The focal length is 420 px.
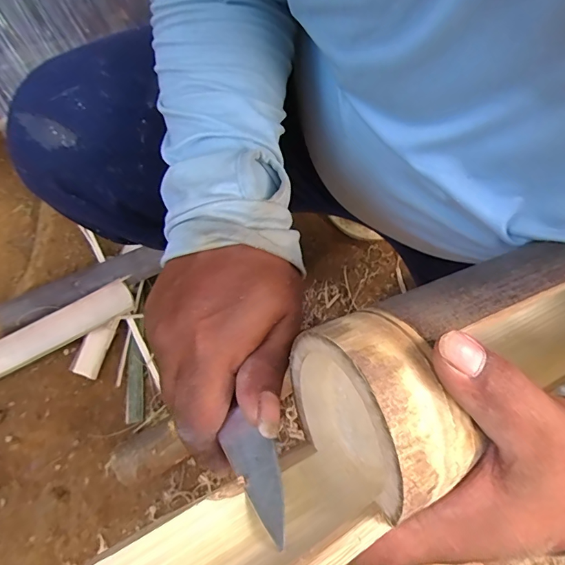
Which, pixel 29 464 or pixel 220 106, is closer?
pixel 220 106

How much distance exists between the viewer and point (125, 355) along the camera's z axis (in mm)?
819

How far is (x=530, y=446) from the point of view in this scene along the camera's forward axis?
0.152m

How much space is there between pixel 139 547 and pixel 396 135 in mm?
238

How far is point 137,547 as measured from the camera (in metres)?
0.176

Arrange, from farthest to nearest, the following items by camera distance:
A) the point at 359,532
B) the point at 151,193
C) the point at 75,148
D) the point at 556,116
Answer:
the point at 151,193 → the point at 75,148 → the point at 556,116 → the point at 359,532

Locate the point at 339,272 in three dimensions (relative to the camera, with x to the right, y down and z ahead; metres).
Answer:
(0.110, -0.021, 0.793)

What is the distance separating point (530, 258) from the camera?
0.700ft

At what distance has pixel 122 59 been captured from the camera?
33.0 centimetres

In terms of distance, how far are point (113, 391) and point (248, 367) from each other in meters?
0.689

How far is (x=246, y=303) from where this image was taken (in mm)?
207

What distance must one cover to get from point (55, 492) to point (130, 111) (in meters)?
0.723

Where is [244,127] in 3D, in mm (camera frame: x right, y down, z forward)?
(-23, -96, 250)

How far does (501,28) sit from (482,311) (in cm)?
12.1

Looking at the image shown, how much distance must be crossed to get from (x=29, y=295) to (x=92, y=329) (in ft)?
0.514

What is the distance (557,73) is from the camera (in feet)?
0.544

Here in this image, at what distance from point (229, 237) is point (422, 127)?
0.128m

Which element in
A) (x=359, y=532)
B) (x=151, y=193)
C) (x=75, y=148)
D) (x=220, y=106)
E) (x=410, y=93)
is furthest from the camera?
(x=151, y=193)

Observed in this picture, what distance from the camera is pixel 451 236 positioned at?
0.294 m

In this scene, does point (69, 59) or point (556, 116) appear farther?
point (69, 59)

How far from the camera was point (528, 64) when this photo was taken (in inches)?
6.68

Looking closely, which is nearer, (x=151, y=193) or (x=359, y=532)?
(x=359, y=532)

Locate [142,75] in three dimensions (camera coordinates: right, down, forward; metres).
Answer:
(-0.112, -0.167, 0.325)
